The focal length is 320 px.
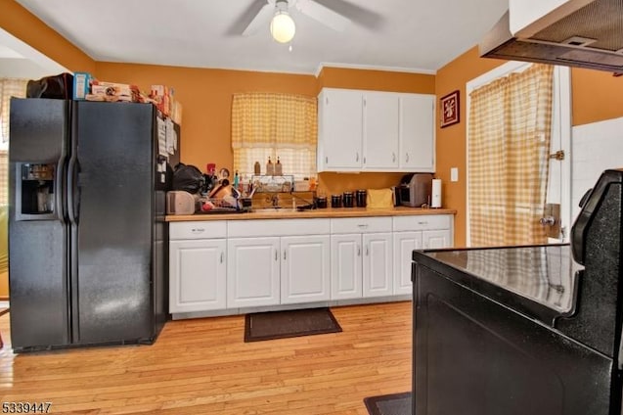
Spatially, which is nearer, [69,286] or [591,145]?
[591,145]

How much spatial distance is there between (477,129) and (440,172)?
71cm

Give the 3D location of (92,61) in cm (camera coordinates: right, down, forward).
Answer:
(-218, -145, 319)

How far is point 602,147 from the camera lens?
5.86ft

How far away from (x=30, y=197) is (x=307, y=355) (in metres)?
2.19

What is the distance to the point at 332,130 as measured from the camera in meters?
3.31

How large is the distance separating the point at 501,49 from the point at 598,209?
24.5 inches

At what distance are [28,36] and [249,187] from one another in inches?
80.5

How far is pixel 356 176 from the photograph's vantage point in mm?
3628

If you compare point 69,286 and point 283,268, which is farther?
point 283,268

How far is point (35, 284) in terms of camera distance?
221cm

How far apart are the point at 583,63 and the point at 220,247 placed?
2.47m

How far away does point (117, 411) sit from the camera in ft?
5.41

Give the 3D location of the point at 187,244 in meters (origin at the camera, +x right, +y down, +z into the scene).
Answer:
(-1.02, 0.30, 2.65)

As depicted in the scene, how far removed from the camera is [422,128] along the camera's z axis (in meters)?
3.49

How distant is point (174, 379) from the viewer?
192cm

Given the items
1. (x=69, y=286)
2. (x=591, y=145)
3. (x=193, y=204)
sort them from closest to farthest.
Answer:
(x=591, y=145)
(x=69, y=286)
(x=193, y=204)

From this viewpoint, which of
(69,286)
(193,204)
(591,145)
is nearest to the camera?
(591,145)

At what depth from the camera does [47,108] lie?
2157 mm

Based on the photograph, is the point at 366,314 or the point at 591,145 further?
the point at 366,314

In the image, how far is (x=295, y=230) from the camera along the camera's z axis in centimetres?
285

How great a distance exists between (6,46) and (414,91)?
3.56m

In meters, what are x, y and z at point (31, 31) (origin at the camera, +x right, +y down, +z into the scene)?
(-2.11, -1.33, 2.43)
